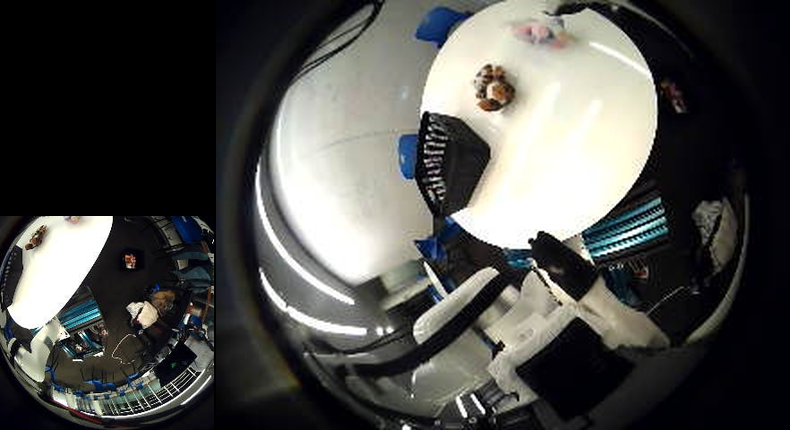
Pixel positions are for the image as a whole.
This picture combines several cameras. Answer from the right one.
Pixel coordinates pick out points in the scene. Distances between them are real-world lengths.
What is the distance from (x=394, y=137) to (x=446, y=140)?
1745mm

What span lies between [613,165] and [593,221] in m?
0.128

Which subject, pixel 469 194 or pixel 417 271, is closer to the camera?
pixel 469 194

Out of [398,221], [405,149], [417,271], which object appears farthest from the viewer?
[417,271]

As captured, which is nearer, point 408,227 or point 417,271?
point 408,227

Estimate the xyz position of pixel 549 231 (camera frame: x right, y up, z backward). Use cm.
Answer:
(13.1, -5.6, -35.8)

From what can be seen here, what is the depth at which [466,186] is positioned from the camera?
45.7cm

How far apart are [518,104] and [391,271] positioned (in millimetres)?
5399

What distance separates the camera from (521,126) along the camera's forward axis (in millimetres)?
311

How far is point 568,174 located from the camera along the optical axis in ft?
0.913

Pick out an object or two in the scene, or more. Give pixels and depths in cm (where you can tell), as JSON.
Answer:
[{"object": "black ribbed container", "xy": [452, 162]}, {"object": "pink toy", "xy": [539, 31]}, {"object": "round white table", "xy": [584, 153], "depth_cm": 24.0}, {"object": "brown toy", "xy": [492, 86]}, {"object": "small dark toy", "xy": [674, 94]}]

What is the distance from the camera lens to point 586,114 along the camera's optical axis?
0.677 ft

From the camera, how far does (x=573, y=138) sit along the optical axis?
24.4 centimetres

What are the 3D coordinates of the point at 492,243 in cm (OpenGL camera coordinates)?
(-3.2, -12.6, -53.9)

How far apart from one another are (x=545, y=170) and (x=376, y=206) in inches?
116.93

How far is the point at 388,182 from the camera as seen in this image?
1.886 m

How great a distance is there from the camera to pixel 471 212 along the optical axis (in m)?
0.576

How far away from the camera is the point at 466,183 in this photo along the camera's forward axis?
17.20 inches
